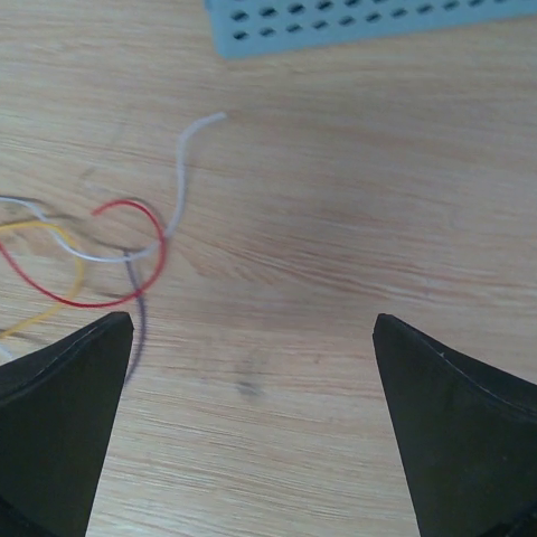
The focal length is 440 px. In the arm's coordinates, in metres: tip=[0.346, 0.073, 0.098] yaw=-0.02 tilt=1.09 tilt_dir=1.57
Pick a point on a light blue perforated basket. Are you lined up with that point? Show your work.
Light blue perforated basket: at (248, 27)
Spot straight below the gripper: (263, 340)
Gap right in the picture ≈ -0.006 m
Gap up in the picture ≈ 0.165 m
Picture right, in the arm's axes = (cos(yaw), sin(yaw)) = (cos(-0.02), sin(-0.02)) = (1.000, -0.020)
Picture up, in the arm's axes = (-sin(yaw), cos(yaw)) = (0.020, 1.000)
Move = gap right × picture right + gap up × picture up = -0.006 × (1.000, -0.020) + 0.165 × (0.020, 1.000) = (-0.003, 0.165) m
Target = tip + move = (0.346, 0.073) + (-0.003, 0.165) = (0.343, 0.238) m
Length of the move = √((-0.003)² + 0.165²) = 0.165 m
Lined up (within 0.02 m)? 0.165 ≥ 0.02, so no
